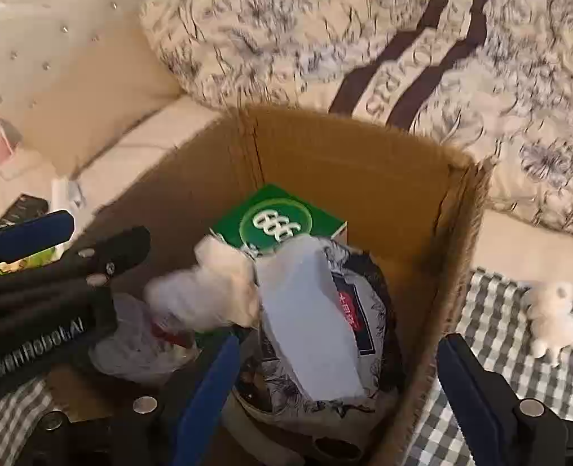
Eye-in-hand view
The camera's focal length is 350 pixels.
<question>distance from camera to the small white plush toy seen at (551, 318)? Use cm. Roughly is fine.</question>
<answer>The small white plush toy seen at (551, 318) appears at a camera distance of 23 cm.</answer>
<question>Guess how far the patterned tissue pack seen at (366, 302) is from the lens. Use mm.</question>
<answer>Along the camera's viewing axis, the patterned tissue pack seen at (366, 302) is 193 mm out.</answer>
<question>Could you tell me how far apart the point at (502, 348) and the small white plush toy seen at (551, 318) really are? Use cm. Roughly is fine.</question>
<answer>The vector from the point at (502, 348) to the small white plush toy seen at (551, 318) has a length of 5 cm.</answer>
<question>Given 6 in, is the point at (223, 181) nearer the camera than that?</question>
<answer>nope</answer>
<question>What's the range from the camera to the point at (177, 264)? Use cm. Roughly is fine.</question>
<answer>From the viewpoint of this photo, the point at (177, 264) is 30 cm away.</answer>
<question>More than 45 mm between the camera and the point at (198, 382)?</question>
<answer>yep</answer>
